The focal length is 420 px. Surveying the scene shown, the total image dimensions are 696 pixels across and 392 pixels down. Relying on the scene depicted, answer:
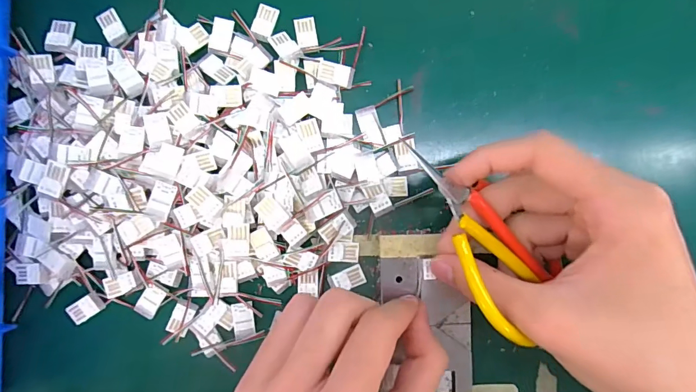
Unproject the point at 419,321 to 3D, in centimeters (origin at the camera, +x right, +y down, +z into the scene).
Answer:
(3.6, 6.2, 20.8)

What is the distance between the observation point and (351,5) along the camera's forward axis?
0.24 m

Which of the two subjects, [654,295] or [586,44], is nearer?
[654,295]

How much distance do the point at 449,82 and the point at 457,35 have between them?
0.03 m

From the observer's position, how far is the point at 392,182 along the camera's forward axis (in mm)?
236

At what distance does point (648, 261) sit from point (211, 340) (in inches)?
8.39

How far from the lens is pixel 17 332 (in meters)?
0.24

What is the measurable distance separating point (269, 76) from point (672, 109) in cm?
23.0

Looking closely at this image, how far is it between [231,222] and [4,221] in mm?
128

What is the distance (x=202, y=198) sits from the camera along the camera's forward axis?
0.22 m

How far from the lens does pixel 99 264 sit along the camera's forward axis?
0.755 ft

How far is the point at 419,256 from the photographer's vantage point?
9.03 inches

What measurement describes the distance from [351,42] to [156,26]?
10.9 centimetres

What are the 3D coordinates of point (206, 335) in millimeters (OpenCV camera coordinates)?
(-79, 78, 234)

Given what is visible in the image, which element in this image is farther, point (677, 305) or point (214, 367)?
point (214, 367)

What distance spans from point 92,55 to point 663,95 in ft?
1.05

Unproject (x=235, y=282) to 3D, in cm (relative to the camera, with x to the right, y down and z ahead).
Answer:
(-6.2, 4.8, 23.2)

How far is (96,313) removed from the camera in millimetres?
238

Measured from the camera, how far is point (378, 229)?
0.24 metres

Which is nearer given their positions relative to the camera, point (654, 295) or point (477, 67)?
point (654, 295)

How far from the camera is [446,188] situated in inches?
7.67
